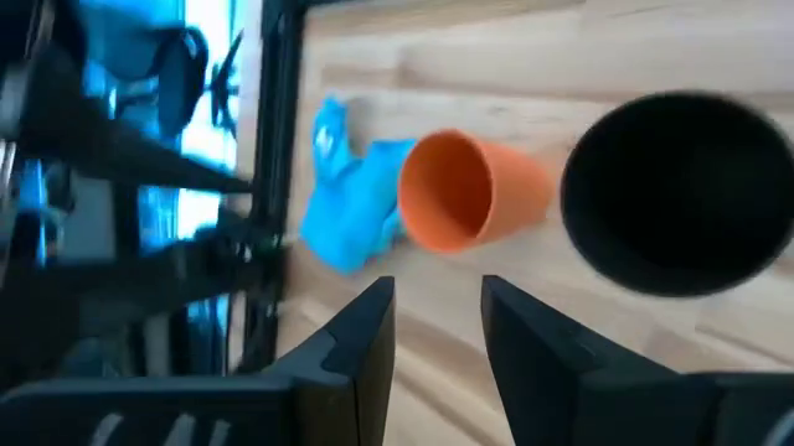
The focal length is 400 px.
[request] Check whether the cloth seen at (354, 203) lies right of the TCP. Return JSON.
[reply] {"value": false}
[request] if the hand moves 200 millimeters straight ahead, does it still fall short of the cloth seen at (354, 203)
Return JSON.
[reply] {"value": true}
